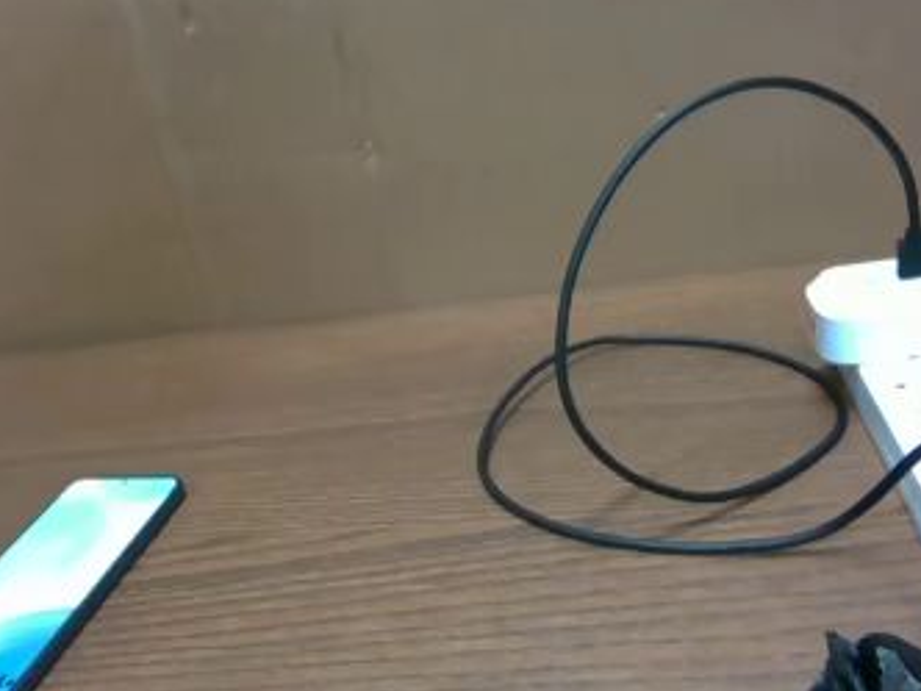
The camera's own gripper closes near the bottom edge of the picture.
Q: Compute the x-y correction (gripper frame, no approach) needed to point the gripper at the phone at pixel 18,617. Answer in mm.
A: Left: 179 millimetres, down: 210 millimetres
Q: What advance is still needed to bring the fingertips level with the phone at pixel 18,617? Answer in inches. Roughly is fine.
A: Approximately 10 inches
